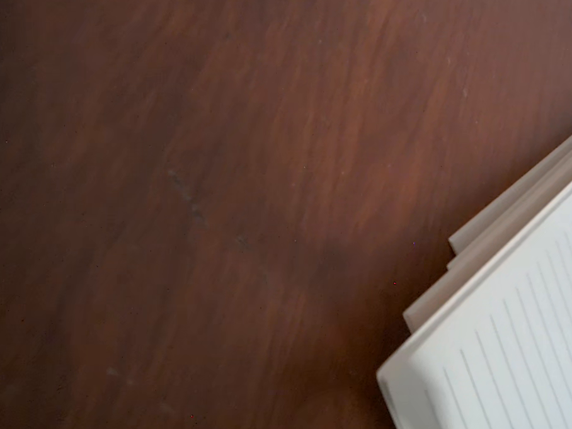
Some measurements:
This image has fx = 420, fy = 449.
the spot at (147, 6) distance from lens - 10 centimeters
the spot at (307, 133) or the spot at (69, 188) farther away - The spot at (307, 133)
direct distance the spot at (303, 77)–the spot at (332, 95) - 1 centimeter
depth reading for the spot at (303, 77) - 12 centimeters
